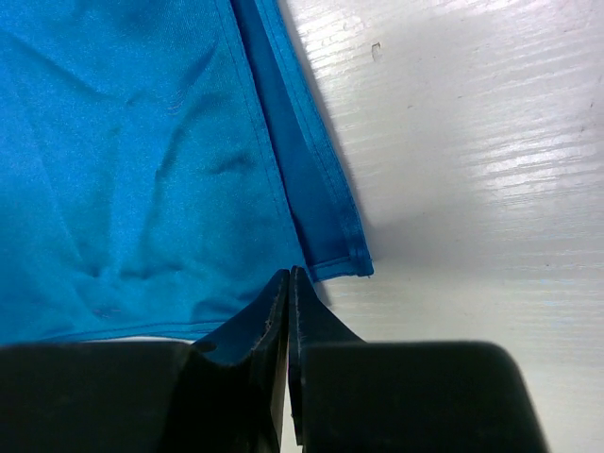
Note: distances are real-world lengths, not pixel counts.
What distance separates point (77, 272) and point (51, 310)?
54 mm

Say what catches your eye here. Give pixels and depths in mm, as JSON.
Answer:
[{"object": "napkin", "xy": [132, 170], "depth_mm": 177}]

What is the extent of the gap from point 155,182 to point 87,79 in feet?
0.175

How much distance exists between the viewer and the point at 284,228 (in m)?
0.163

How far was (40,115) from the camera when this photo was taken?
18.2 cm

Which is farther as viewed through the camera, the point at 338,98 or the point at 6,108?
the point at 6,108

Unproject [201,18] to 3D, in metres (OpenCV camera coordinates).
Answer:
(-0.039, -0.079, 0.139)

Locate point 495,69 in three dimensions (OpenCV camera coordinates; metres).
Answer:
(0.061, -0.051, 0.117)

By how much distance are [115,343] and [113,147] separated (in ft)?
0.542

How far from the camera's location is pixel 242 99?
14.5cm

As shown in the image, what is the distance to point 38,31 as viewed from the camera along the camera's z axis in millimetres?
164

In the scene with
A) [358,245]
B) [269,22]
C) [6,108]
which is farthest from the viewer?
[6,108]

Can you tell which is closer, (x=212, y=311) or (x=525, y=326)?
(x=525, y=326)

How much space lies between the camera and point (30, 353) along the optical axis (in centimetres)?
3.4

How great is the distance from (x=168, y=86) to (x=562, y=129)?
0.146 metres

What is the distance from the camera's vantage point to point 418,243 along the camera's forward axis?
0.151 m

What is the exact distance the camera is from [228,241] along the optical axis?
17.5 centimetres

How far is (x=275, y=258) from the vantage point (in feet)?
0.567
